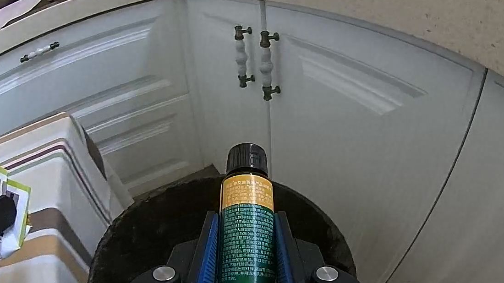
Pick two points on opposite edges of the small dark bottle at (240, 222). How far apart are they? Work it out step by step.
Physical size ≈ 2.1 cm
Edges: (220, 222), (273, 222)
Size in pixels = 273 - 220 = 53 px
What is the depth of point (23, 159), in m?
0.304
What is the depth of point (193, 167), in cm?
103.2
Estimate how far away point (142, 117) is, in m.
0.826
